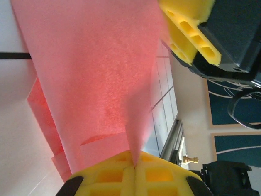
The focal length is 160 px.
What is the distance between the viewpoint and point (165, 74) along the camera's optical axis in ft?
1.557

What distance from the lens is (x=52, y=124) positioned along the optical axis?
113 millimetres

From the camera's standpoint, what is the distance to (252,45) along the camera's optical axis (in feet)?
0.352

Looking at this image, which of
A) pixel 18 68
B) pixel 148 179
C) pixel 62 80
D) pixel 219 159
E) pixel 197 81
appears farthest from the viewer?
pixel 219 159

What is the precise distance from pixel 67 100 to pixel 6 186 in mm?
59

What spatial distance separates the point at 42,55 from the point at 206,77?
0.468 ft

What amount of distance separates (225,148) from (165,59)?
416 millimetres

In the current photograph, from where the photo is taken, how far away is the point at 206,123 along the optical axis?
2.054 feet

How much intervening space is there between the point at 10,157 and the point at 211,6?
5.52 inches

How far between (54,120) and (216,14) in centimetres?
12.4

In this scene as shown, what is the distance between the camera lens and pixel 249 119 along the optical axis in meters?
0.560

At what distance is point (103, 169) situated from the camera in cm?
7.1

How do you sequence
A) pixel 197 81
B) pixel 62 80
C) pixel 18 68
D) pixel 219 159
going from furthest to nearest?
1. pixel 219 159
2. pixel 197 81
3. pixel 62 80
4. pixel 18 68

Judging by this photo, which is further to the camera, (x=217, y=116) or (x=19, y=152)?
(x=217, y=116)

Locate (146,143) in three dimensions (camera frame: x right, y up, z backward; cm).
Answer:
(2.6, -7.4, -27.0)

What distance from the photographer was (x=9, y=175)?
8.5cm

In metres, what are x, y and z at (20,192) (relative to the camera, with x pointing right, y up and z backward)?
(-0.061, -0.052, -0.088)

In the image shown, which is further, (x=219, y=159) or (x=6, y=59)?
(x=219, y=159)

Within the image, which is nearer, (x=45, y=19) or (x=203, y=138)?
(x=45, y=19)

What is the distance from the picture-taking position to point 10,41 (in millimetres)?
93

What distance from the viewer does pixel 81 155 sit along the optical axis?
0.403ft

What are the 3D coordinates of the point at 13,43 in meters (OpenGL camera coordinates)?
(-0.069, 0.032, -0.095)

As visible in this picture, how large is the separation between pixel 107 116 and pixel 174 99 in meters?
0.455
